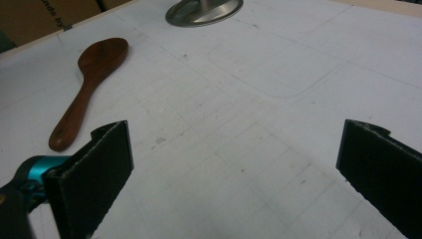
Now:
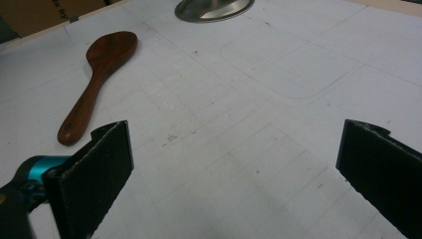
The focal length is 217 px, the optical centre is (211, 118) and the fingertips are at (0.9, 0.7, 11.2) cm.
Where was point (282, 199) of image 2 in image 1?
[265, 196]
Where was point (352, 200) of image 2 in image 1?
[334, 195]
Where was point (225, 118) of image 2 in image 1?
[212, 119]
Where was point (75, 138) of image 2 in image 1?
[66, 144]
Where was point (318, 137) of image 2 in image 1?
[302, 135]
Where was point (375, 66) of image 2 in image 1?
[359, 63]
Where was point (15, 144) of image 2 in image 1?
[7, 152]
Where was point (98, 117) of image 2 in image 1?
[89, 122]
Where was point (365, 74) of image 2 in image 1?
[349, 71]
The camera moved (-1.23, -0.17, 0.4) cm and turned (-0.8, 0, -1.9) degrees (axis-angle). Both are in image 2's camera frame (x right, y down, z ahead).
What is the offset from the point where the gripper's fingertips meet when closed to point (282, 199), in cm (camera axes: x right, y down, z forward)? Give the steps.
Match in image 1: (265, 196)
Lens distortion: small
Without the rotation = (265, 196) rotated by (0.8, 0, 1.9) degrees = (262, 194)
Parallax in x = 262 - 282 = -20 px
Pixels from centre = 262 - 211 = 51 px
Depth = (focal length * move right - pixels from centre * move ahead) / parallax = (217 * (-1.23) - 51 * 0.4) / (-20) = (-266.91 - 20.4) / (-20) = -287.31 / (-20) = 14.4 cm
Right of the camera = (x - centre x) * depth / focal length = (282 - 211) * 14.4 / 217 = 4.7 cm
Down from the camera = (y - centre y) * depth / focal length = (199 - 118) * 14.4 / 217 = 5.4 cm
From the fingertips = (right, down, depth) - fingertips = (4.7, 5.4, 14.4) - (0.9, 0.7, 11.2) = (3.8, 4.7, 3.2) cm
Between the fingers? no
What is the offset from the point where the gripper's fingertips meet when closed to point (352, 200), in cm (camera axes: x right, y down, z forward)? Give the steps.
Match in image 1: (334, 195)
Lens distortion: small
Without the rotation = (334, 195) rotated by (0.8, 0, 1.9) degrees = (331, 196)
Parallax in x = 331 - 352 = -21 px
Pixels from centre = 331 - 211 = 120 px
Depth = (focal length * move right - pixels from centre * move ahead) / parallax = (217 * (-1.23) - 120 * 0.4) / (-21) = (-266.91 - 48) / (-21) = -314.91 / (-21) = 15.0 cm
Right of the camera ~ 9.9 cm
Down from the camera ~ 5.7 cm
From the fingertips = (right, down, depth) - fingertips = (9.9, 5.7, 15.0) - (0.9, 0.7, 11.2) = (9.0, 5.0, 3.8) cm
Between the fingers? no
